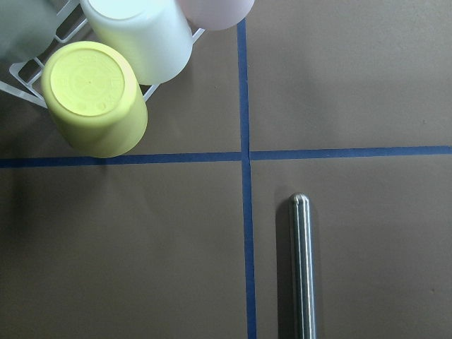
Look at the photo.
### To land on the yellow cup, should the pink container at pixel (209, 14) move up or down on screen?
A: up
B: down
B

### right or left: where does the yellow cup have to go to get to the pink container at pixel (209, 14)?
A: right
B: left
A

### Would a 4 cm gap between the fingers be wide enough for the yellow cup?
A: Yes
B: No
B

